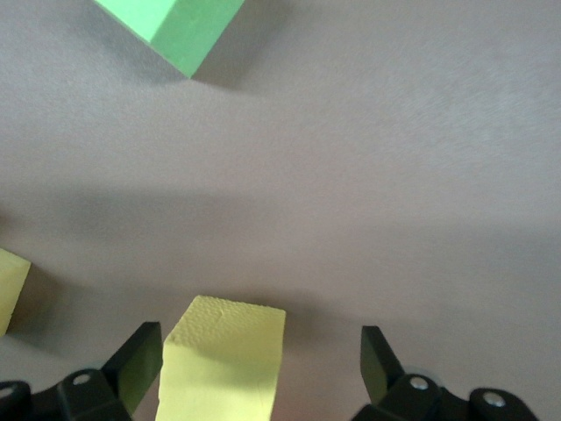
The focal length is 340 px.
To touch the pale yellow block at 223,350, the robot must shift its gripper two centimetres to the left, zero centimetres down and zero centimetres back.
